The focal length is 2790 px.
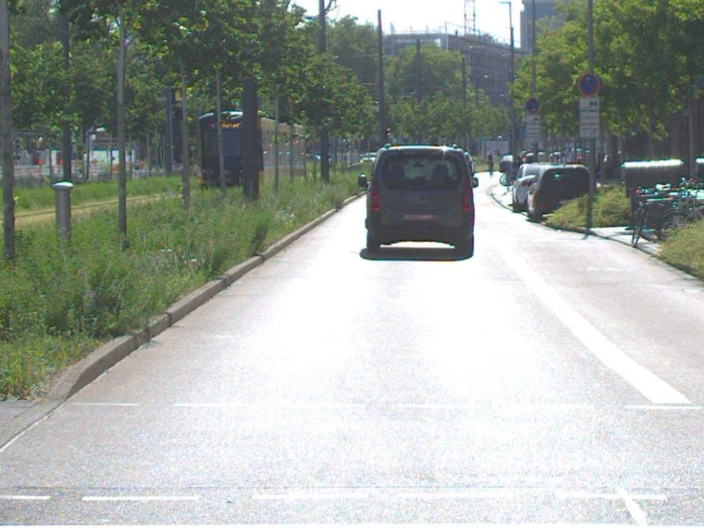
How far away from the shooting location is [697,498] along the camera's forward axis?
1276cm

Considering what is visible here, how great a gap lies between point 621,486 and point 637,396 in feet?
17.3

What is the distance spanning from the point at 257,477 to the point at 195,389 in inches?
209

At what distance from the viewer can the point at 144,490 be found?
13.1m

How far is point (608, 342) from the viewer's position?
2426 centimetres

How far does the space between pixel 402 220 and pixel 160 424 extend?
29599 mm

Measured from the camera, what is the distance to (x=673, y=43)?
64453 millimetres

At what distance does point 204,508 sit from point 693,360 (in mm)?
10312

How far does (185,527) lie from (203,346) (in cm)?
1145

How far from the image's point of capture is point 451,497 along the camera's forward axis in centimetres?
1270

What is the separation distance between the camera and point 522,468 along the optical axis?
13.9 m

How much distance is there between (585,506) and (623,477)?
1.51m

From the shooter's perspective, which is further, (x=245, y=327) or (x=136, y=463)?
(x=245, y=327)

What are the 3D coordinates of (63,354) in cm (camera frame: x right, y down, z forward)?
(-206, 64, 2006)

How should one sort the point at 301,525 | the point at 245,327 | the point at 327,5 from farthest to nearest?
the point at 327,5, the point at 245,327, the point at 301,525

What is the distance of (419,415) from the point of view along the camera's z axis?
55.7 feet

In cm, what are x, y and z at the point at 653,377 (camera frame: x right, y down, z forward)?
(218, 81, 2013)

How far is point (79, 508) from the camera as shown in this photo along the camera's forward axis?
12337 mm

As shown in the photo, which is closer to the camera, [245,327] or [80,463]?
[80,463]

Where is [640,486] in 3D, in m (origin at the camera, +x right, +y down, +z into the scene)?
(1.36, 1.04, 13.14)

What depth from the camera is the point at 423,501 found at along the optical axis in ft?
41.1

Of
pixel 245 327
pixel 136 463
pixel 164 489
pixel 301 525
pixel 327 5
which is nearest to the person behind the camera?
pixel 301 525
